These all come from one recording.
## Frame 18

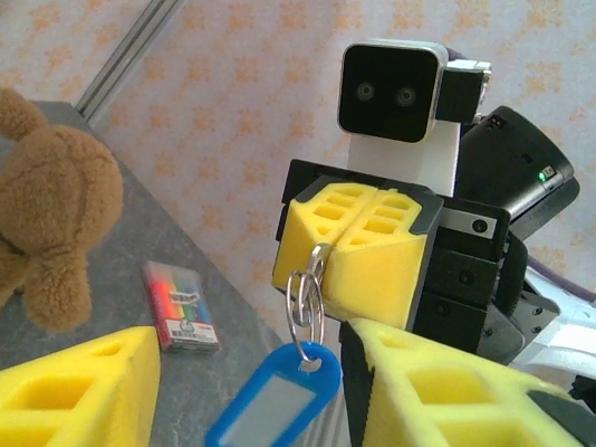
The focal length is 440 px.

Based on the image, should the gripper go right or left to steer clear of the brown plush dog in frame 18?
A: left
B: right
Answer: B
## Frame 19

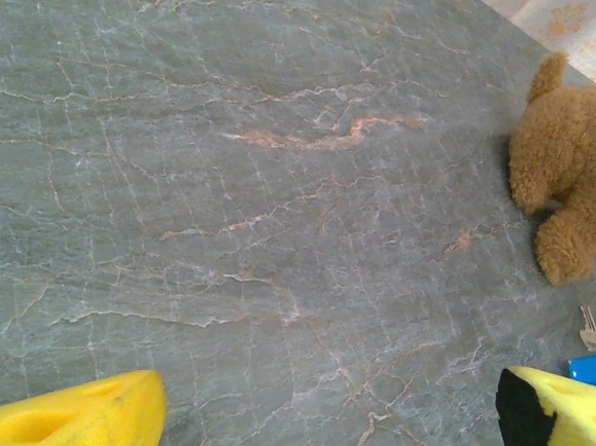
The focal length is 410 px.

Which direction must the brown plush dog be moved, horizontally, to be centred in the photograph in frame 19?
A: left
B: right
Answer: A
